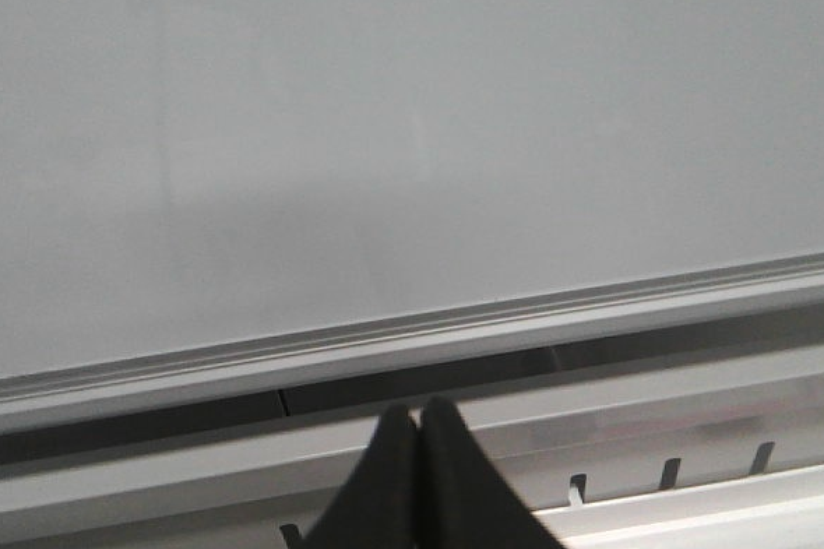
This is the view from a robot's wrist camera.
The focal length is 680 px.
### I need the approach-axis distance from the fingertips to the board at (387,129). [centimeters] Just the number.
10.9

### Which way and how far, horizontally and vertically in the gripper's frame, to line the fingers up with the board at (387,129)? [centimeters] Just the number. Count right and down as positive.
-0.9, -3.8

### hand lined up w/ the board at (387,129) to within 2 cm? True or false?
false

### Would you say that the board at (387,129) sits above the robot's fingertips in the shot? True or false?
true

